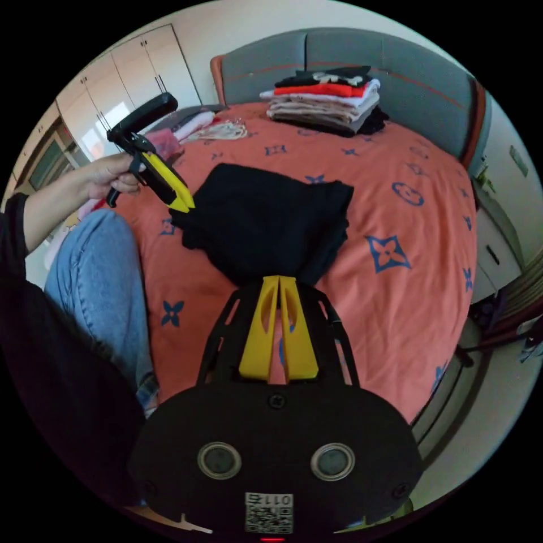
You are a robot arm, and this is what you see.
**If you stretched a string from the spot at pixel column 285, row 137 straight to the spot at pixel column 147, row 295, how long would it be, in cm?**
My estimate is 58.3 cm.

**Estimate how far the spot at pixel column 369, row 317 lies from the spot at pixel column 201, row 168 in the physical scene. Use cm.**
approx 54.3 cm

**does the spot at pixel column 147, row 295 sit closer to the lens than the spot at pixel column 201, row 168 does**
Yes

**Where along the depth axis is the spot at pixel column 138, row 219, counting from the camera, in cm?**
33.5 cm or so.

**What distance is the spot at pixel column 137, row 225 from the camera at, in cm?**
The camera is 32.4 cm from the spot at pixel column 137, row 225.

